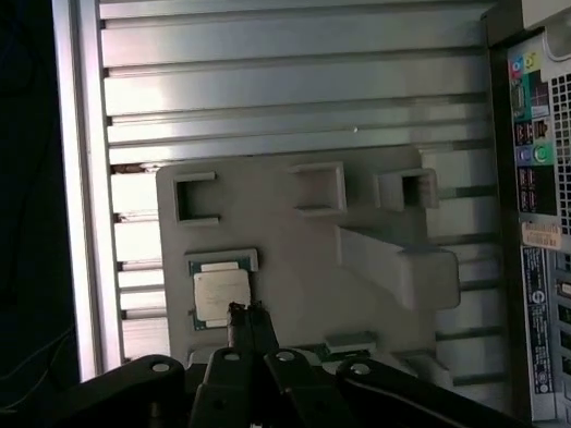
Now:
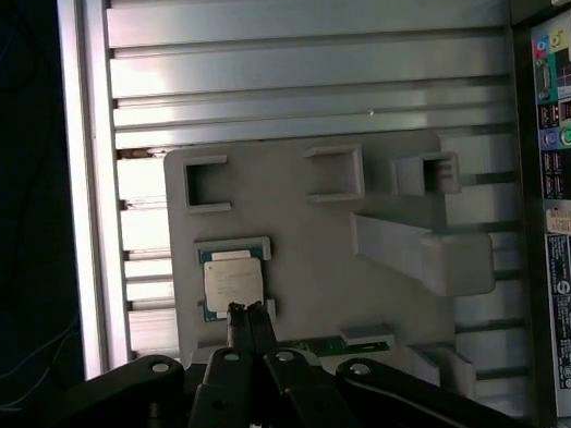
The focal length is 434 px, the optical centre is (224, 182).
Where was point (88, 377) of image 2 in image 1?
[84, 379]
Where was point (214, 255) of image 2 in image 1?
[203, 266]
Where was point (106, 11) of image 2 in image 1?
[100, 31]
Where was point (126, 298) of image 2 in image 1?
[120, 307]
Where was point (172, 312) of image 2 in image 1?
[164, 320]
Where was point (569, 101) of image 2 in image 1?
[541, 120]
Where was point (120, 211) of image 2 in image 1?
[114, 224]
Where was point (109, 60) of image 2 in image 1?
[103, 79]
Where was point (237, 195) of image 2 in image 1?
[226, 209]
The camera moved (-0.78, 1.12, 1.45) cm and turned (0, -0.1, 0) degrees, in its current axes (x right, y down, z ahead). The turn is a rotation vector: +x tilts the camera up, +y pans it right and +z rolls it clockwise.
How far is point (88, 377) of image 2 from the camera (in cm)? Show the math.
Match in image 1: (84, 379)
Lens distortion: small
Without the rotation = (84, 379) rotated by (0, 0.1, 0) degrees = (85, 379)
Parallax in x = 85 - 88 = -3 px, too small to triangulate
Estimated depth ≈ 33.2 cm
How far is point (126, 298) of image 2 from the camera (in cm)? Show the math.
Match in image 1: (120, 307)
Lens distortion: small
Without the rotation = (120, 307) rotated by (0, 0.1, 0) degrees = (121, 307)
Parallax in y = 307 - 298 = 9 px, too small to triangulate
Estimated depth ≈ 34.1 cm
